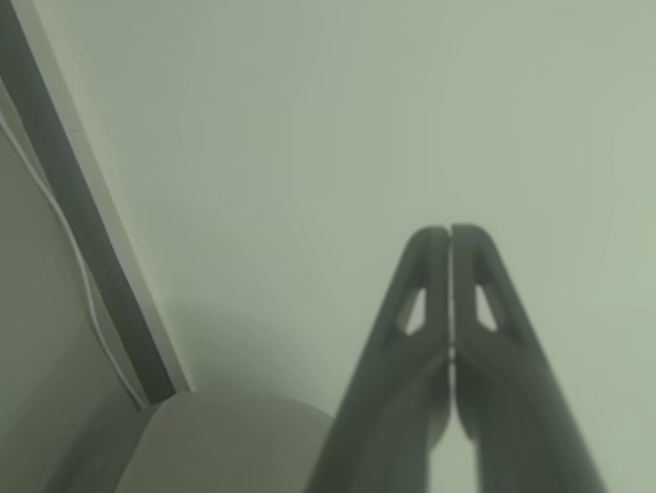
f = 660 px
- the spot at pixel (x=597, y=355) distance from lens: 80.6cm
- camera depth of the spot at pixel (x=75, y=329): 86.4cm
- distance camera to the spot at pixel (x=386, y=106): 67.5cm
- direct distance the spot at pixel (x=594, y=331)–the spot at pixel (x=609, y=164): 23.6cm
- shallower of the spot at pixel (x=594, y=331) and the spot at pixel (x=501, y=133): the spot at pixel (x=501, y=133)
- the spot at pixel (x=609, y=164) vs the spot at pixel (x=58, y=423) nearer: the spot at pixel (x=609, y=164)
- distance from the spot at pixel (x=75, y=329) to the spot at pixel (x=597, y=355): 64.1cm
